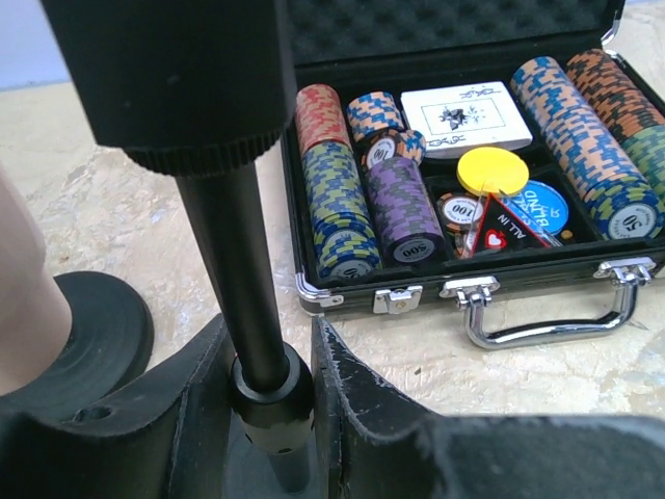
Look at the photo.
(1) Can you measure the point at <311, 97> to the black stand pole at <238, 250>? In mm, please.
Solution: 304 millimeters.
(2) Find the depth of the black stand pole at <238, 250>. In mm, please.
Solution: 79 millimeters.
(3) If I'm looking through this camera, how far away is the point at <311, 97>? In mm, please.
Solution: 357 millimeters.
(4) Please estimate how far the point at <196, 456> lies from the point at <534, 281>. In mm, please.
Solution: 257 millimeters.
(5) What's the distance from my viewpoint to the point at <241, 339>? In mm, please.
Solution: 99 millimeters.
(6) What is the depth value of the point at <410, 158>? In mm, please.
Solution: 319 millimeters.
